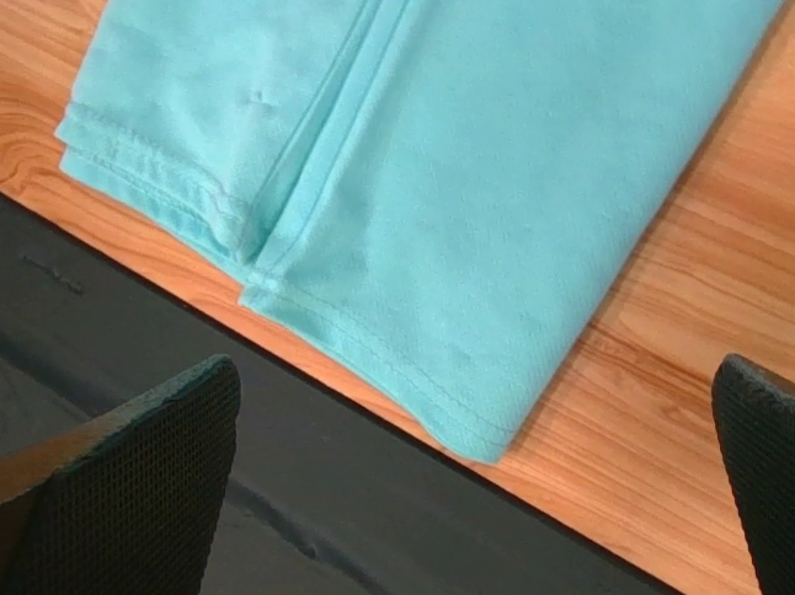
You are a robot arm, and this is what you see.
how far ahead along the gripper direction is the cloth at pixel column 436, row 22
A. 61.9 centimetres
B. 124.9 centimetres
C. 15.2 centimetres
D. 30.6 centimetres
C.
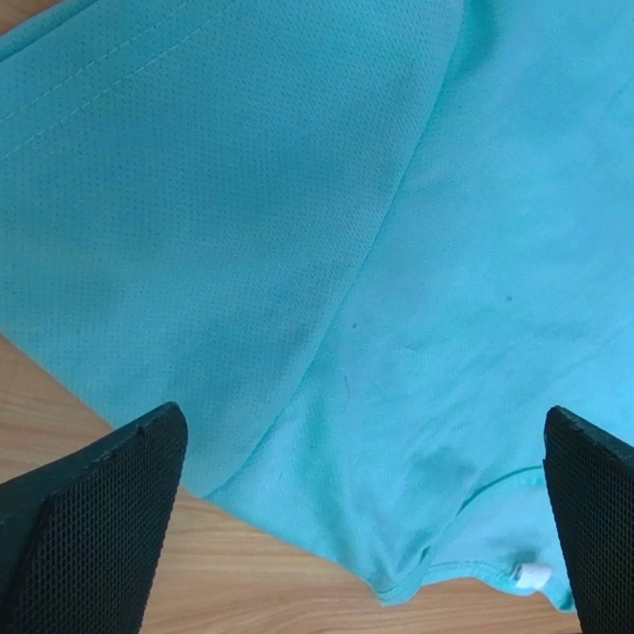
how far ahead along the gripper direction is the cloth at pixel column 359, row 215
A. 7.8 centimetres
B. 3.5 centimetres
A.
